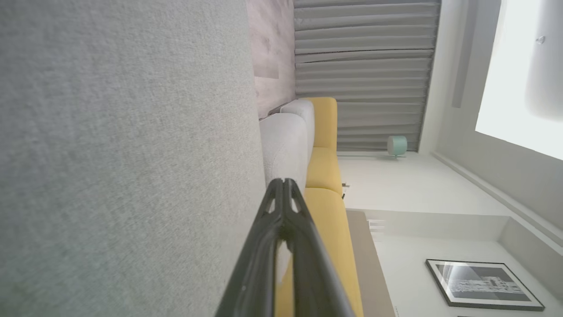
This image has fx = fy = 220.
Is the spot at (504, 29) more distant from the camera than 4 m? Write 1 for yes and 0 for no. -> 0
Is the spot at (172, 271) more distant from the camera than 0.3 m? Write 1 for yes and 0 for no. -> 0
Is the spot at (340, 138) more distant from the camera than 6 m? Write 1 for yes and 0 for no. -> 0
